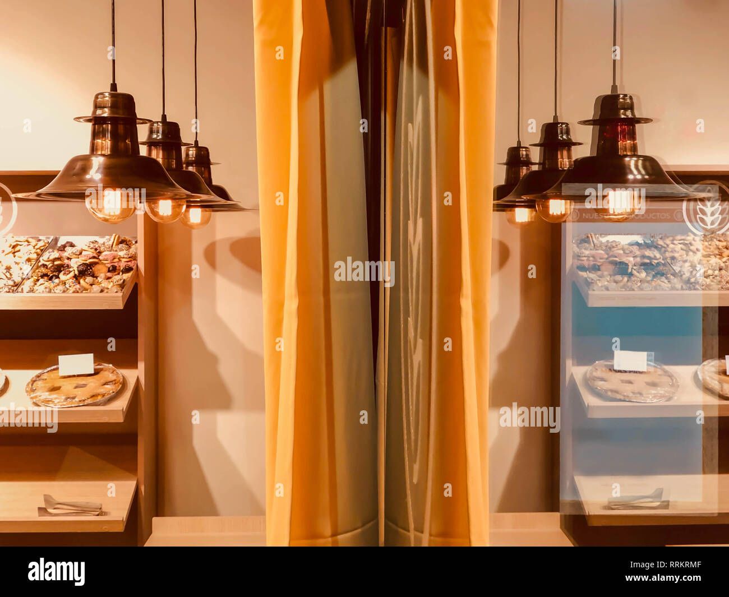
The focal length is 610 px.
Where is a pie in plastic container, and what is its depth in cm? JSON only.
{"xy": [74, 387], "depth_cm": 168.2}
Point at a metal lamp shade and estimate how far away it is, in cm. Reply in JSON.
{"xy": [111, 158], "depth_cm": 112.5}
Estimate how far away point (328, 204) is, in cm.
113.1
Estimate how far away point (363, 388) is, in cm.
119.7
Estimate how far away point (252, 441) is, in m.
1.946
